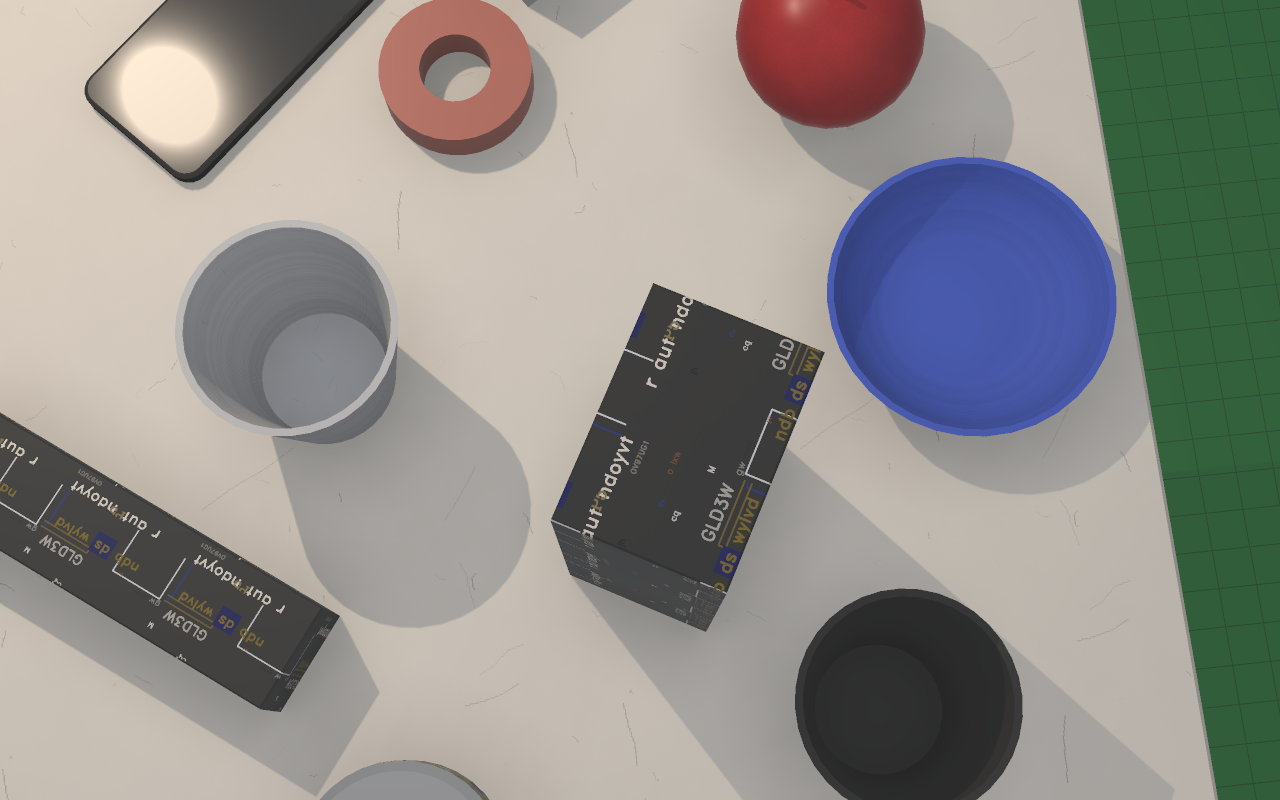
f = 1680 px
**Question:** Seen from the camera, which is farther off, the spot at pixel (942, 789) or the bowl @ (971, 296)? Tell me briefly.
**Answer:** The bowl @ (971, 296) sits farther back.

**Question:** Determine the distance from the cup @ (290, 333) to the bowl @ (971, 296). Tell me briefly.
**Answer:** My estimate is 12 in.

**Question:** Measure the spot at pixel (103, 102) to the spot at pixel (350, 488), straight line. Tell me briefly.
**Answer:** Just about 8 in.

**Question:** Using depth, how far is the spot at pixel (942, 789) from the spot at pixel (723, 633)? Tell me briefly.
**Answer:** Somewhere around 5 in.

